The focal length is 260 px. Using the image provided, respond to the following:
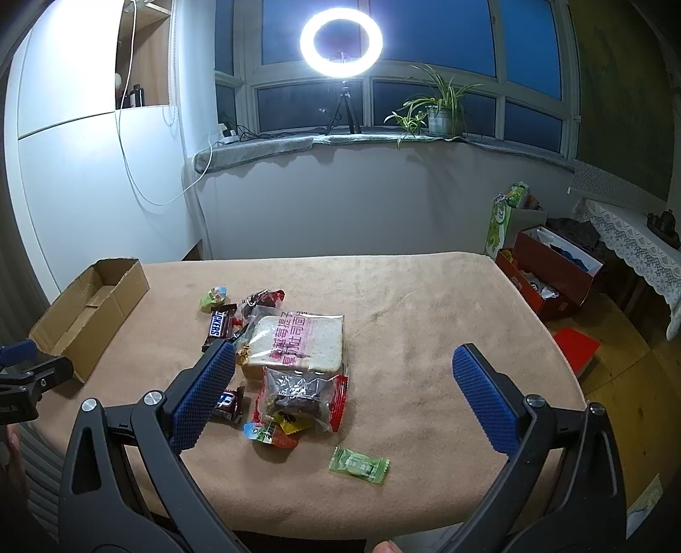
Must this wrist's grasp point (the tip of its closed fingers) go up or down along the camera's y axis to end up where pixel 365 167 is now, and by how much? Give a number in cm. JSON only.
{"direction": "up", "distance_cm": 36.1}

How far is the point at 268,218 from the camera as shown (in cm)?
87.1

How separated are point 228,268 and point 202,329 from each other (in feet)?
0.531

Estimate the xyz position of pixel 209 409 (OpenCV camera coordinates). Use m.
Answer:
(-0.049, 0.052, 0.078)

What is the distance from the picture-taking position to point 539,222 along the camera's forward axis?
0.759 metres

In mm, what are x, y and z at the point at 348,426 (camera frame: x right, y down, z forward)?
(6, 146, 214)

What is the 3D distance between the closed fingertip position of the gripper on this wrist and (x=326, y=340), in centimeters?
14.8

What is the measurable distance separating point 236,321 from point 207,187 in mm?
680

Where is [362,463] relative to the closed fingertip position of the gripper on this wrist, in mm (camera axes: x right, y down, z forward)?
(17, 129, 50)

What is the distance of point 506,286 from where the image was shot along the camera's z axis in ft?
1.242

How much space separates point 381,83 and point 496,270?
1.357 m

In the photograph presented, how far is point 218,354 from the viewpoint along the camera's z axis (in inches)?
3.72

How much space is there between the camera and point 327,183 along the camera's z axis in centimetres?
81.4

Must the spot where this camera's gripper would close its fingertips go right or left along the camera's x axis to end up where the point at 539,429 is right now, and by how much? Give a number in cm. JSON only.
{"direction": "right", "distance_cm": 5.6}

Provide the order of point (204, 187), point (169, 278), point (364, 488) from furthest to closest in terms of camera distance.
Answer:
point (204, 187), point (169, 278), point (364, 488)

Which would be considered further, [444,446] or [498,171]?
[498,171]

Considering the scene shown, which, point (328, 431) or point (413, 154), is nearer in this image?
point (328, 431)

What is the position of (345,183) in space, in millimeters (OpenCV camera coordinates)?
(13, -279, 815)

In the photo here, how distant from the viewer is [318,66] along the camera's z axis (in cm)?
66.9

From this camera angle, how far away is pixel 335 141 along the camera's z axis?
745mm

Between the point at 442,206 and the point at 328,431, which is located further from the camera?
the point at 442,206

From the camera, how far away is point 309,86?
49.61 inches

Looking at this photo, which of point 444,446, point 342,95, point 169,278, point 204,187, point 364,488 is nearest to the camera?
point 364,488

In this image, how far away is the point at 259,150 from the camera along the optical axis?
75.1 centimetres

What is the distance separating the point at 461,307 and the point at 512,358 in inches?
4.43

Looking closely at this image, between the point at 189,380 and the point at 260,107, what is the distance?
166.4 cm

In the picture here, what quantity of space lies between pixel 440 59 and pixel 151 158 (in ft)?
5.270
